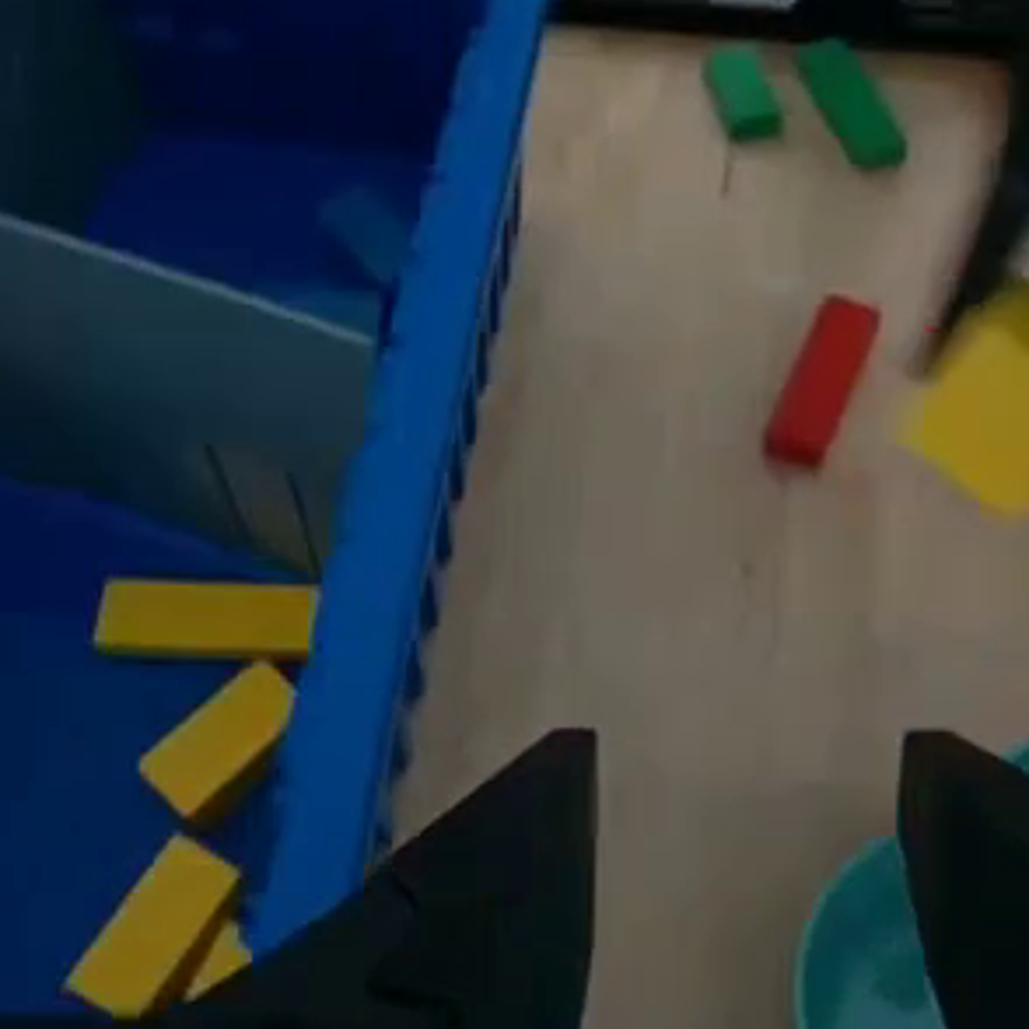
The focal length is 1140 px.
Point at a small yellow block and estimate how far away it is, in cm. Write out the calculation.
Pixel: (127, 978)
Edges: (120, 905), (199, 963)
Apparent size = √((199 - 120)² + (963 - 905)²) = 98 px
Physical size ≈ 3.6 cm
Distance from the camera = focal length × physical size / apparent size = 1140 × 3.6 / 98 = 41.9 cm
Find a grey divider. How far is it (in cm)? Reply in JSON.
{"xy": [180, 365], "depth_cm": 36.5}
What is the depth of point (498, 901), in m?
0.07
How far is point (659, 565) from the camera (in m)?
0.51
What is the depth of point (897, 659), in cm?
48.8
